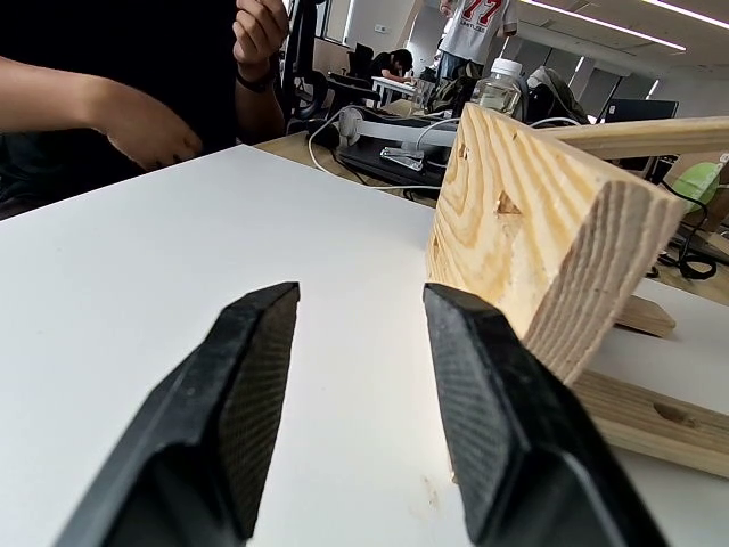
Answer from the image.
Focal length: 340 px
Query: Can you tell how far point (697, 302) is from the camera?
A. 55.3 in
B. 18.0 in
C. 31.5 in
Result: B
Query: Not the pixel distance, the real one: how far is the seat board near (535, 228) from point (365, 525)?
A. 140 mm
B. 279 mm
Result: A
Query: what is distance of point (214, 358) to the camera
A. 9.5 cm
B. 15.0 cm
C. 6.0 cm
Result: C
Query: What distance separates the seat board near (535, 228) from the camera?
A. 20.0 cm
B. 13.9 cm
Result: B
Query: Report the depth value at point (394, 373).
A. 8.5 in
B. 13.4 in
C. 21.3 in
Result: A
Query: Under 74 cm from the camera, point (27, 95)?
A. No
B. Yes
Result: B
